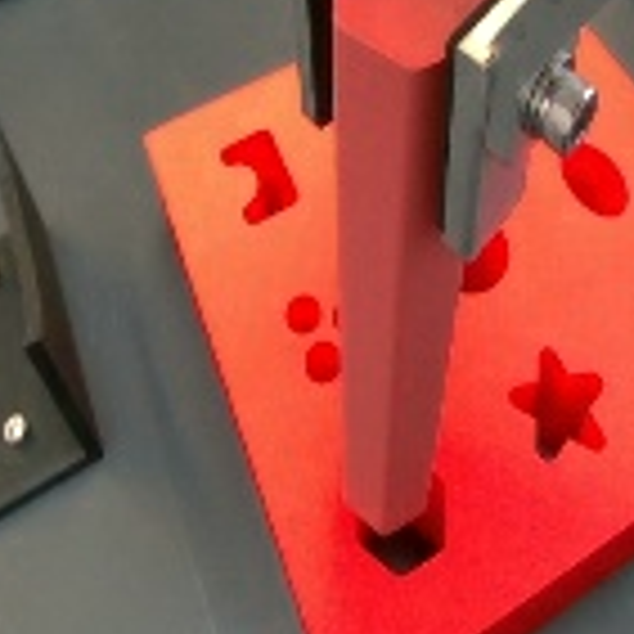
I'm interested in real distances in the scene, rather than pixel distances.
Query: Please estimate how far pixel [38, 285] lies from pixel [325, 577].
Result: 6.0 inches.
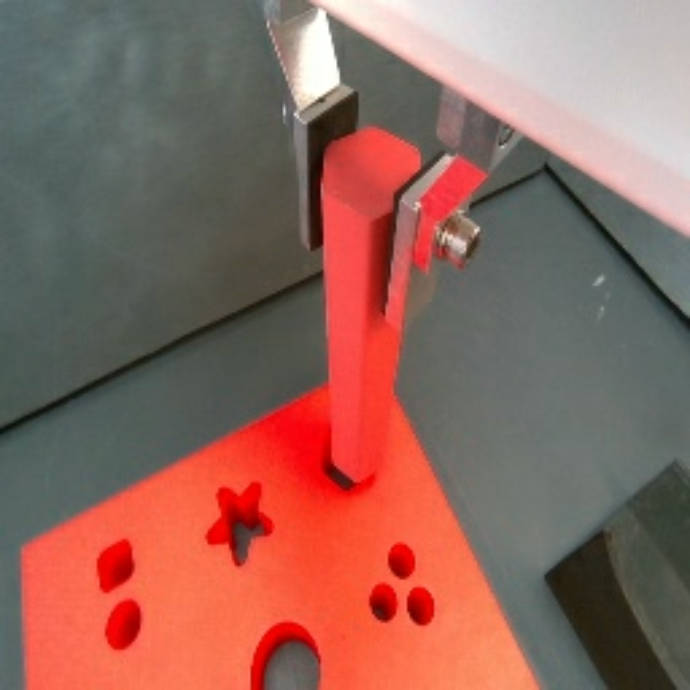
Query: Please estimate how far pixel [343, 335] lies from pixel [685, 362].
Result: 14.2 inches.
